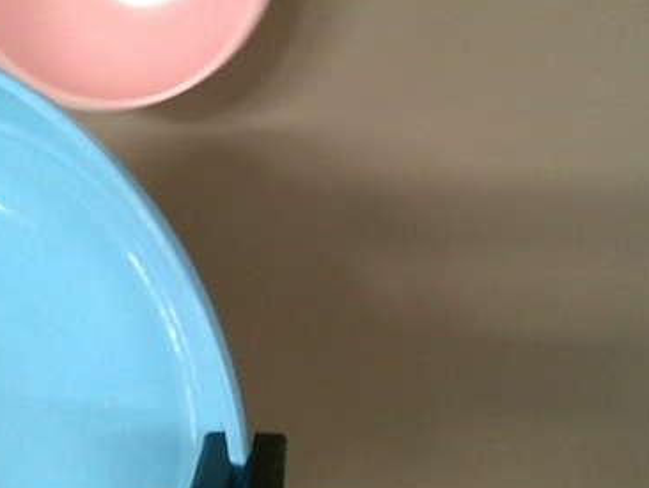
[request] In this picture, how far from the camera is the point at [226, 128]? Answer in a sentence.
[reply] Its depth is about 321 millimeters.
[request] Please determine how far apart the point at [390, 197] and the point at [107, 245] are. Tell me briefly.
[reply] ~185 millimeters
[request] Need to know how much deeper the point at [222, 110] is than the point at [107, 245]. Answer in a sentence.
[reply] Depth difference is 159 millimeters.
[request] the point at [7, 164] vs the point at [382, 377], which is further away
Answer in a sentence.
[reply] It's the point at [382, 377].
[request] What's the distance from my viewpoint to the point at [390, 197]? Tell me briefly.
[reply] 324 millimeters, roughly.
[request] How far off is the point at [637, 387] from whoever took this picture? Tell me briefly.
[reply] Around 339 millimeters.
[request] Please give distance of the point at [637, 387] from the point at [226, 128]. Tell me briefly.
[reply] About 234 millimeters, straight-line.
